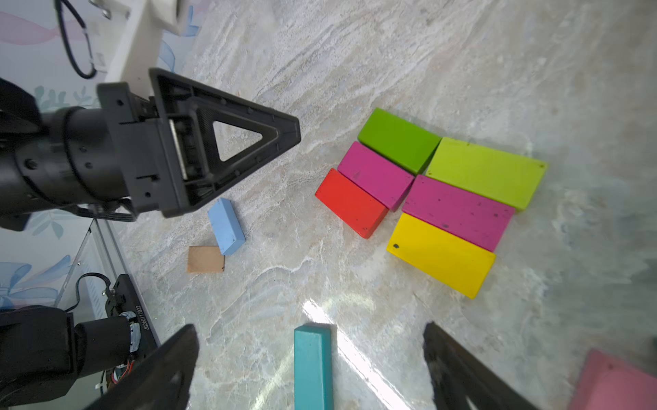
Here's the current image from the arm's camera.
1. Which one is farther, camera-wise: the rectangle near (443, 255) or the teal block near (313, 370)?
The teal block.
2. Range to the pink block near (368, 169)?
Roughly 19 centimetres.
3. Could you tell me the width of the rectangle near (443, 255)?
Roughly 3 centimetres.
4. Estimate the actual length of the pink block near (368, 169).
Roughly 6 centimetres.
